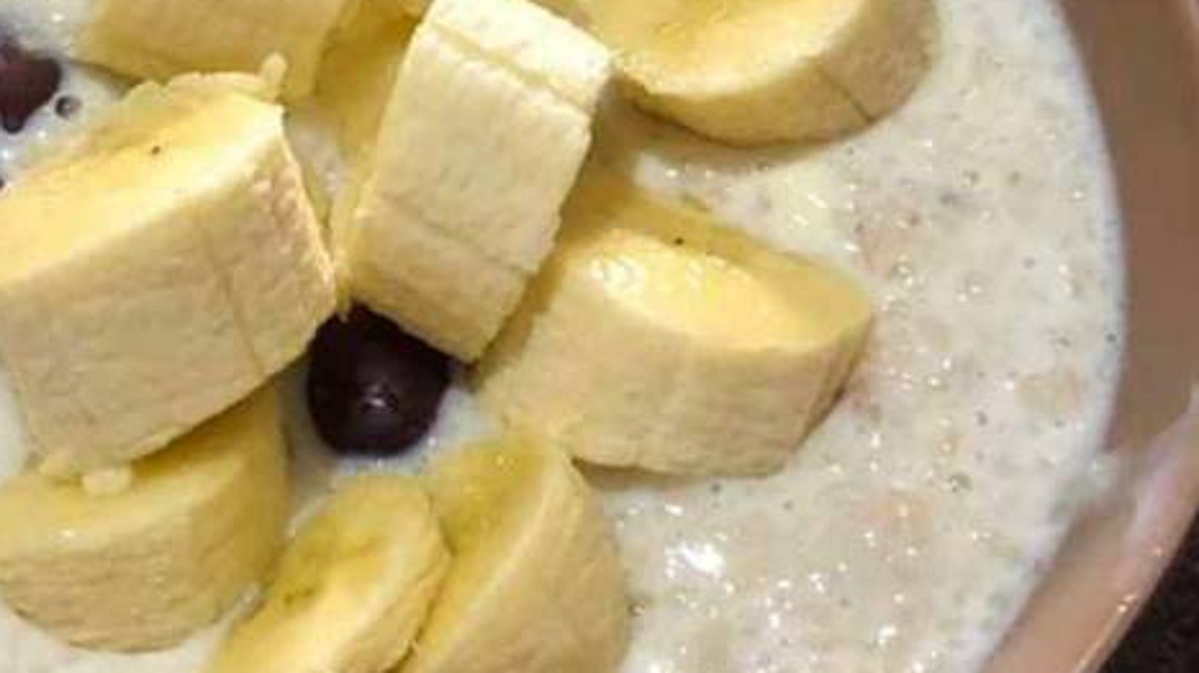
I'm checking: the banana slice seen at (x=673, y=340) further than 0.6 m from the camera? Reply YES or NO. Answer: NO
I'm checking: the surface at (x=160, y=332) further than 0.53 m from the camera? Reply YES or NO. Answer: NO
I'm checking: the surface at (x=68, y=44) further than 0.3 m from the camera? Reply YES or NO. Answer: YES
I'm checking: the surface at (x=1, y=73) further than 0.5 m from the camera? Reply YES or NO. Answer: NO
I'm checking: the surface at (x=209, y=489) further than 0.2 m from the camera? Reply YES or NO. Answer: YES
